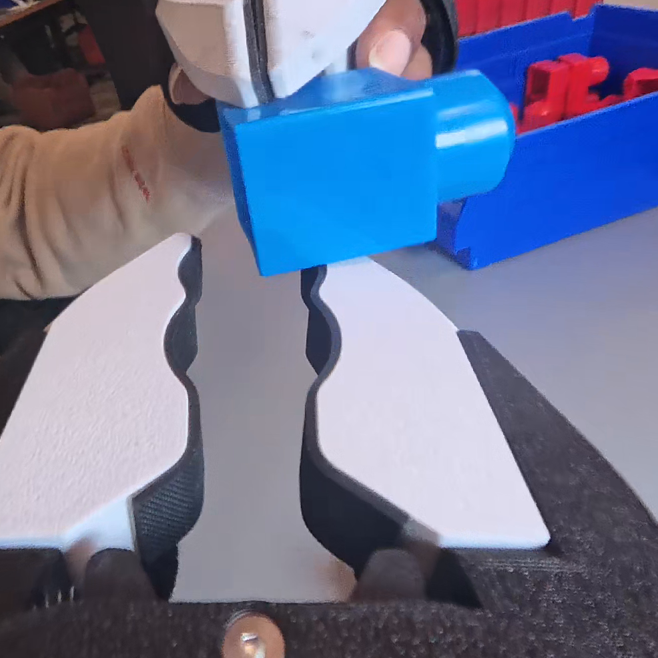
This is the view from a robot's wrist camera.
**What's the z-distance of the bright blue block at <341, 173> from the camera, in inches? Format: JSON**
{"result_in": 4.0}

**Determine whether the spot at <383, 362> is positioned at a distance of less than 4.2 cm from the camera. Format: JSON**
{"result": false}

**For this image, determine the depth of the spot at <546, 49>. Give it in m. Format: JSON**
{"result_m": 0.542}

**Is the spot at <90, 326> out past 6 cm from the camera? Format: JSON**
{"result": true}

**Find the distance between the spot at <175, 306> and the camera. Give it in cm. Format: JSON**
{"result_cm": 9.7}

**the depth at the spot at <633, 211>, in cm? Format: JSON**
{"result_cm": 43.1}

